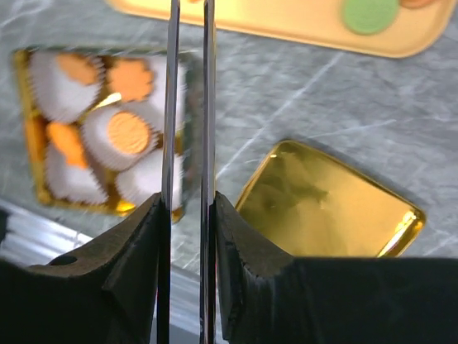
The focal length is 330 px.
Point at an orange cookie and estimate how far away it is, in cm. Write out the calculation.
Location: (78, 67)
Edge pixels: (56, 56), (97, 77)
Span in pixels = sqrt((97 - 56)**2 + (77 - 56)**2) = 46 px
Actual span ~ 4.6 cm
Depth = focal length * actual span / span in pixels = 330 * 4.6 / 46 = 33.0 cm
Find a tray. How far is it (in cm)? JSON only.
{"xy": [289, 2], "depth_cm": 29.0}
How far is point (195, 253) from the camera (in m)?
0.413
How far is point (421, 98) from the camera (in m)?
0.301
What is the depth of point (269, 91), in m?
0.324
